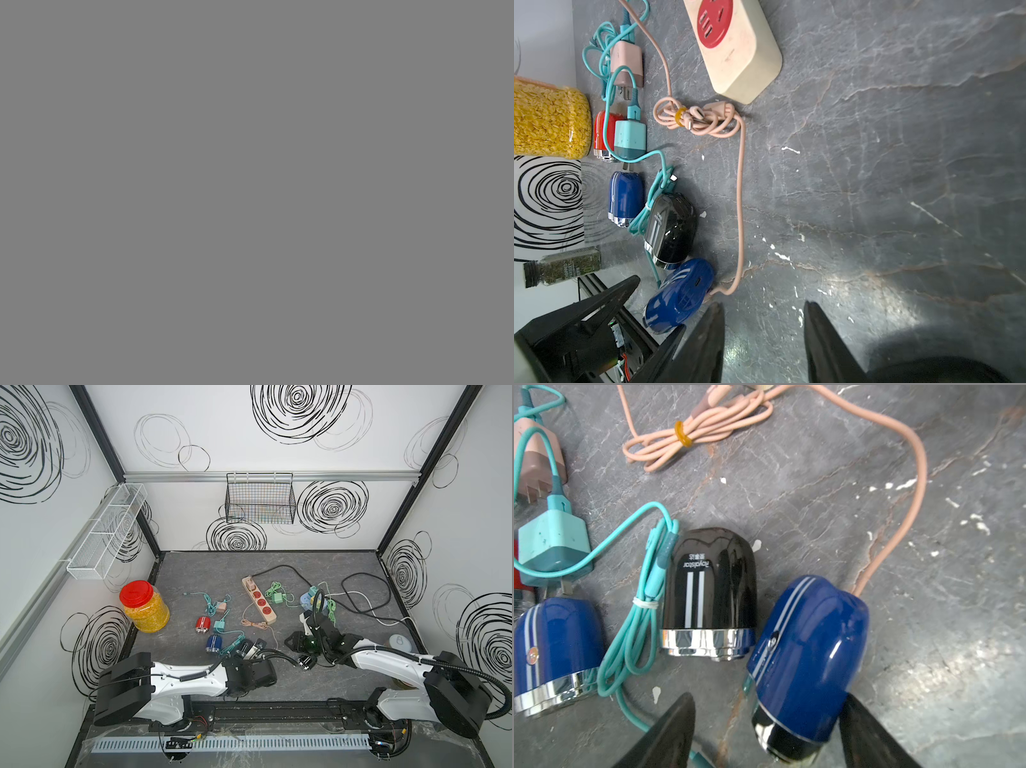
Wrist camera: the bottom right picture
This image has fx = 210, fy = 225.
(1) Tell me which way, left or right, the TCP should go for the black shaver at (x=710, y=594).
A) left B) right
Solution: A)
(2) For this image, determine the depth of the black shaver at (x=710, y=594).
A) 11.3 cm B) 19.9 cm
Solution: A)
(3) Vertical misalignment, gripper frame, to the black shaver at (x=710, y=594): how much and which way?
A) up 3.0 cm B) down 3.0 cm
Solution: A)
